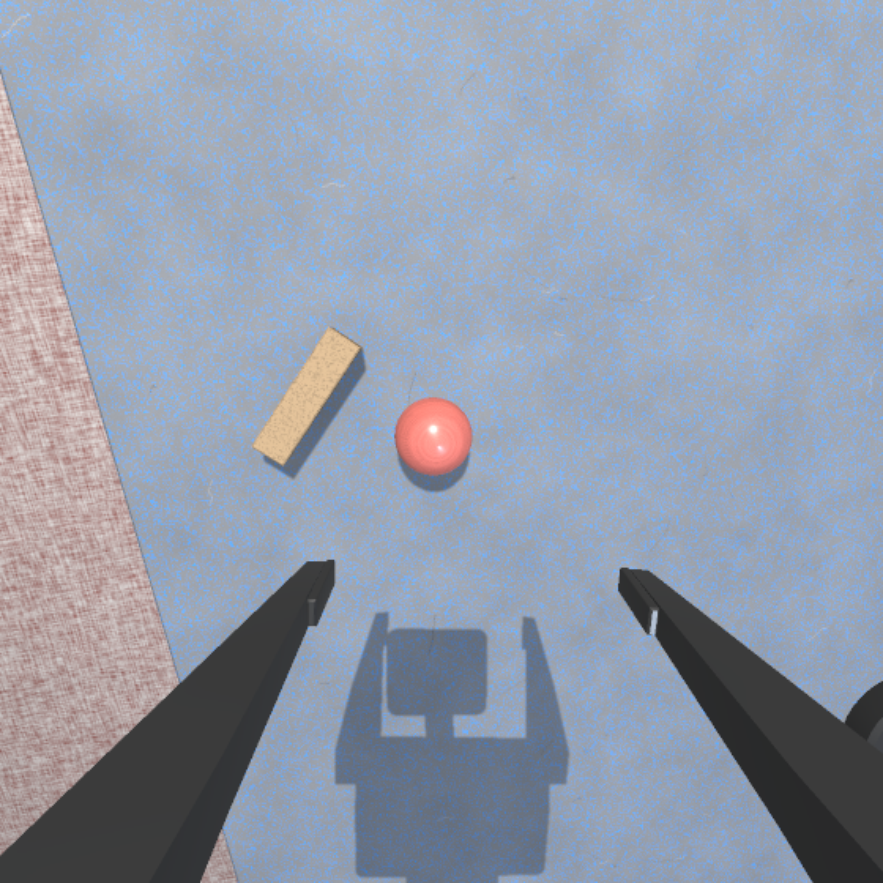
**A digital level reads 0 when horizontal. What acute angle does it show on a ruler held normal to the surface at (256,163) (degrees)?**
roughly 90 deg

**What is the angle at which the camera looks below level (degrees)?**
roughly 77 deg

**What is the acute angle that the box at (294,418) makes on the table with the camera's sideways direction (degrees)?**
roughly 55 deg

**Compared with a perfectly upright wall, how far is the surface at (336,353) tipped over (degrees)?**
roughly 90 deg

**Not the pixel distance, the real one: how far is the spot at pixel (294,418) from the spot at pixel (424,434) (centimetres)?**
roughly 6.6 centimeters

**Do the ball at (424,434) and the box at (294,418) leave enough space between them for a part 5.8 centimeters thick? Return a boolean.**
false

